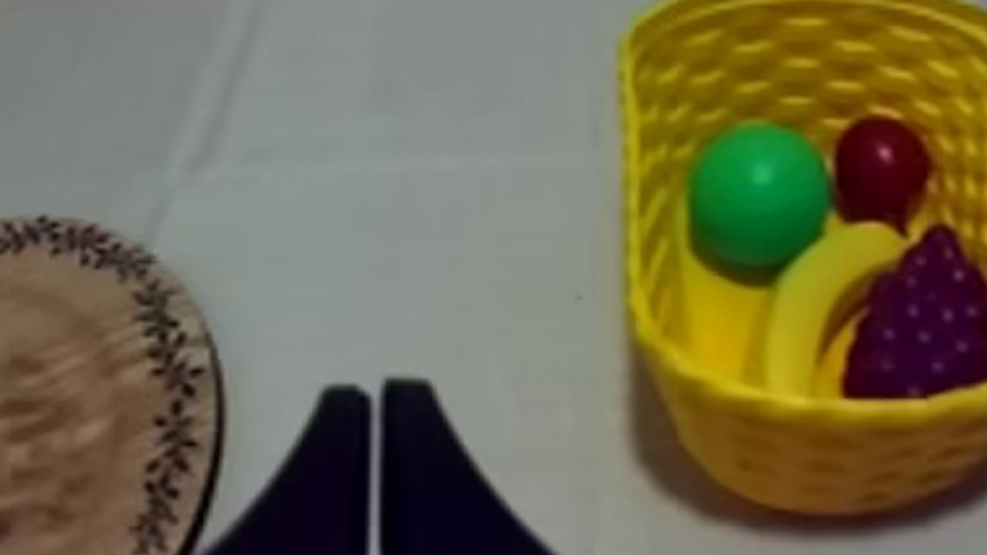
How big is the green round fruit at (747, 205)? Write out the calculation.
Real span ~ 6.9 cm
Opposite edges: (699, 254), (811, 141)
Apparent span = sqrt((811 - 699)**2 + (254 - 141)**2) = 159 px
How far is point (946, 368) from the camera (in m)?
0.334
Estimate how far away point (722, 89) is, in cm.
44.7
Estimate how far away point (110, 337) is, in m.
0.473
